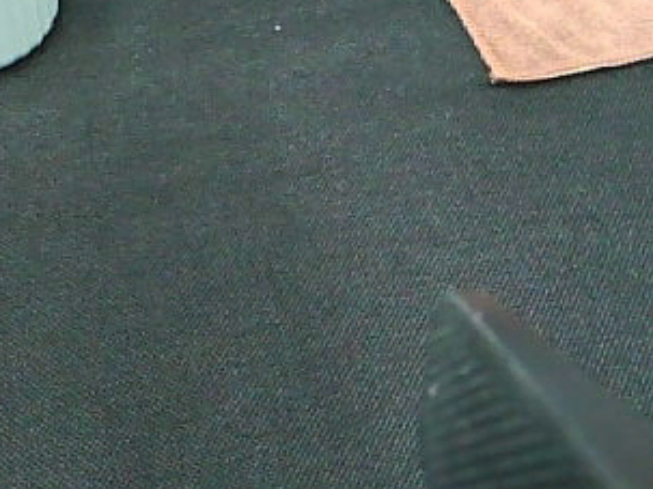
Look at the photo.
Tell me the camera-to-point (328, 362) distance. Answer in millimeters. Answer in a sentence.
Seen from the camera, point (328, 362) lies at a depth of 398 mm.
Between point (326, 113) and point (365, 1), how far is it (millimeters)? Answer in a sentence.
The 3D distance between point (365, 1) and point (326, 113) comes to 70 mm.
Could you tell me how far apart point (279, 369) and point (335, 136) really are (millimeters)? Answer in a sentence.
The segment joining point (279, 369) and point (335, 136) has a length of 108 mm.
